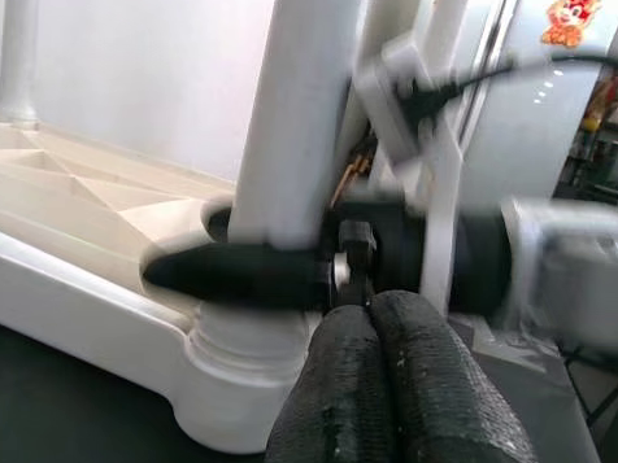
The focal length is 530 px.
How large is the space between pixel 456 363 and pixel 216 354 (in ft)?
0.56

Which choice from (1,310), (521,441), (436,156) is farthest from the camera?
(1,310)

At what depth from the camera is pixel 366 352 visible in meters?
0.07

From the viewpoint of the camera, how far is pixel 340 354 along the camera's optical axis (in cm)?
7.1

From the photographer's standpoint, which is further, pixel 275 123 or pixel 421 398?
pixel 275 123

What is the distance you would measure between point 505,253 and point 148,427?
0.563ft

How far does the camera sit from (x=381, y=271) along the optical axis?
21.9 cm

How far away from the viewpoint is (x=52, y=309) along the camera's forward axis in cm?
26.5

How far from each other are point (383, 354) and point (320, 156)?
15.7 centimetres

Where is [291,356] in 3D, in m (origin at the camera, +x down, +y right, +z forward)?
(0.054, -0.007, 0.224)

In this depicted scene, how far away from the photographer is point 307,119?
21.9cm

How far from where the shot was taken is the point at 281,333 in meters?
0.22

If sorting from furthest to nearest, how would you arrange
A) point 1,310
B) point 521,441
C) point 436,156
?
point 1,310, point 436,156, point 521,441

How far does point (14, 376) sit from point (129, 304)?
0.193 feet

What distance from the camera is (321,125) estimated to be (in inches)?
8.68

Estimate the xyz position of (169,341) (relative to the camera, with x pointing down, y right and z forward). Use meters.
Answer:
(0.051, -0.064, 0.244)

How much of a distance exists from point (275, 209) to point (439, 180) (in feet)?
0.22

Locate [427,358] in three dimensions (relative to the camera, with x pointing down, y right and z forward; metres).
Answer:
(0.017, 0.015, 0.067)

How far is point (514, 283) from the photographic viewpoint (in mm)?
219

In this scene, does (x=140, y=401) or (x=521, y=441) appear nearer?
(x=521, y=441)

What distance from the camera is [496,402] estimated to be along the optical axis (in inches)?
2.43

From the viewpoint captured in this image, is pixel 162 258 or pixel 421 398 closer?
pixel 421 398

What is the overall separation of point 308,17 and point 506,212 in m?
0.12
